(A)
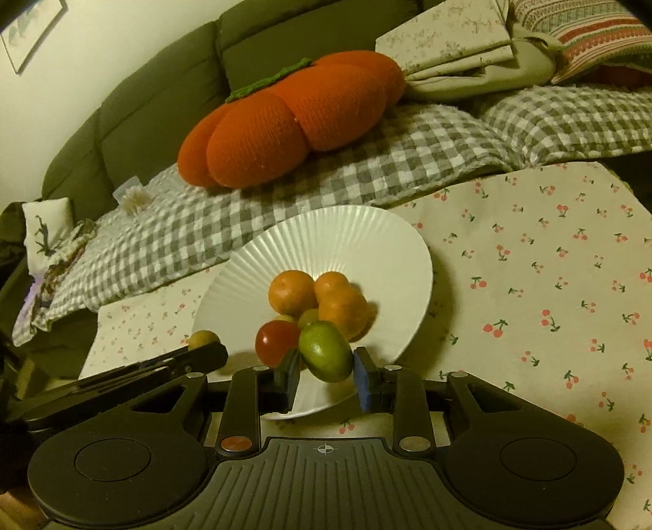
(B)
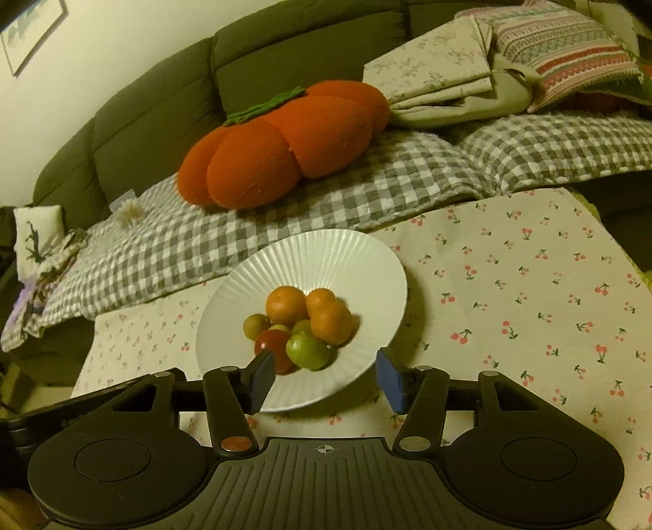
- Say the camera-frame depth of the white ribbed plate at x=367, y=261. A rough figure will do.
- 30 cm, roughly.
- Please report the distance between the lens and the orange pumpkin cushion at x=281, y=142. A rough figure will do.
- Its depth is about 35 cm.
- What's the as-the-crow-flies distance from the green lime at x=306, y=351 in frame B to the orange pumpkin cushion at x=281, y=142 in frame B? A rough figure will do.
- About 26 cm.
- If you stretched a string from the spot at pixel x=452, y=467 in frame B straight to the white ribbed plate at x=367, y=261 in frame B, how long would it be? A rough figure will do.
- Just about 26 cm.
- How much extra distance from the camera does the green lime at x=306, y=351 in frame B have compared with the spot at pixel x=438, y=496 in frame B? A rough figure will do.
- Around 19 cm deeper.
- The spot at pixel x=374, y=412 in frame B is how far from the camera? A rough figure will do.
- Around 22 cm.
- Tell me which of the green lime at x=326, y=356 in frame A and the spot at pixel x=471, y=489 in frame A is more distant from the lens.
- I think the green lime at x=326, y=356 in frame A.
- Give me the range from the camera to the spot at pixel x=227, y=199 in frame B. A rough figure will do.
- Somewhere near 37 cm.
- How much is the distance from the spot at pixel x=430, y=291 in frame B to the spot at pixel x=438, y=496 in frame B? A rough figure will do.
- Looks like 26 cm.
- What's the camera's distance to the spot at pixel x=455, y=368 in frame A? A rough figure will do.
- It's 19 cm away.
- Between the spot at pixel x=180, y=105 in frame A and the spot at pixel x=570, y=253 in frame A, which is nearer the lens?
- It's the spot at pixel x=570, y=253 in frame A.
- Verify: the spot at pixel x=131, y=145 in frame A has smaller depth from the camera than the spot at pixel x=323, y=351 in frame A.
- no
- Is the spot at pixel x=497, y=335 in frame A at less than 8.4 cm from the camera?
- no
